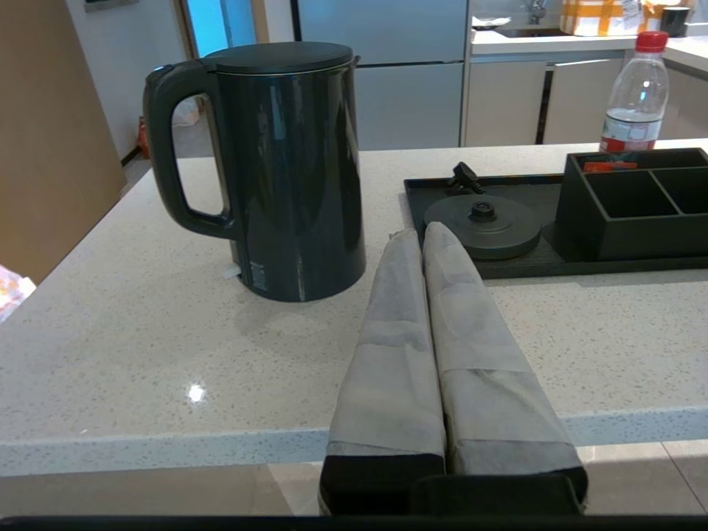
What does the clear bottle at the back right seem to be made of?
Clear plastic

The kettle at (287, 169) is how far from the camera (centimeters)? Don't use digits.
Forty-three centimetres.

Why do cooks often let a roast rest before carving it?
So it keeps more of its juices

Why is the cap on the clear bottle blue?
It isn't blue; the cap is red.

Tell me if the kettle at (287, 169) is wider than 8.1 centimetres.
Yes.

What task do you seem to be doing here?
I seem to be getting ready to handle the kettle, perhaps to move it onto its base.

